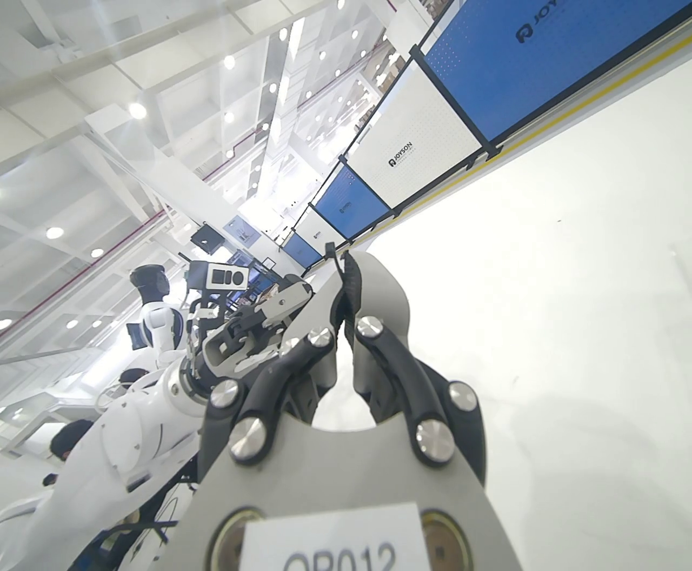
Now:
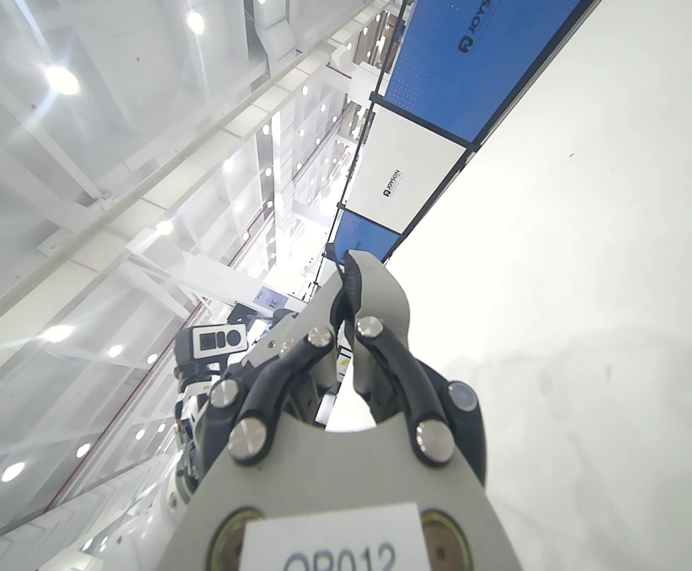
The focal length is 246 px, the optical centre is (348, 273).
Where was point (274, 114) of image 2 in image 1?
[298, 19]
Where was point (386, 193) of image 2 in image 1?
[391, 163]
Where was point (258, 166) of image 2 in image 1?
[263, 76]
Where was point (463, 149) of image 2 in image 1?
[478, 145]
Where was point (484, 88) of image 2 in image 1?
[522, 89]
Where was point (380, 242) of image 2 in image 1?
[369, 210]
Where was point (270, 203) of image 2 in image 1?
[266, 126]
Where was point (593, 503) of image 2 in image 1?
hidden
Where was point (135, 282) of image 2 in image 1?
[89, 163]
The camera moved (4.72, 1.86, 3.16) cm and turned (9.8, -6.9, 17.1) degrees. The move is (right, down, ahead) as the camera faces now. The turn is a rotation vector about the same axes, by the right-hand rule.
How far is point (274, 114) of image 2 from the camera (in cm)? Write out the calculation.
In image 1: (298, 19)
Lens distortion: small
Corrected for the turn = (298, 19) rotated by (-9.8, 6.9, -17.1) degrees = (277, 115)
Parallax in x = 277 − 274 = 3 px, too small to triangulate
Depth ≈ 644.8 cm
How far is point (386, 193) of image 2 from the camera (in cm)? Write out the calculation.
In image 1: (391, 163)
Lens distortion: small
Corrected for the turn = (391, 163) rotated by (-9.8, 6.9, -17.1) degrees = (391, 197)
Parallax in x = 391 − 386 = 5 px, too small to triangulate
Depth ≈ 277.3 cm
